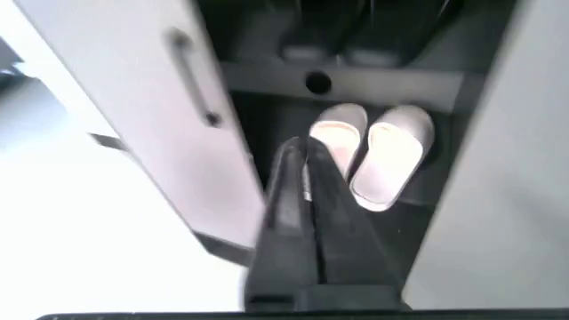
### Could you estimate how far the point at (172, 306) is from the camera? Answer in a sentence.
The point at (172, 306) lies at roughly 66.0 cm from the camera.

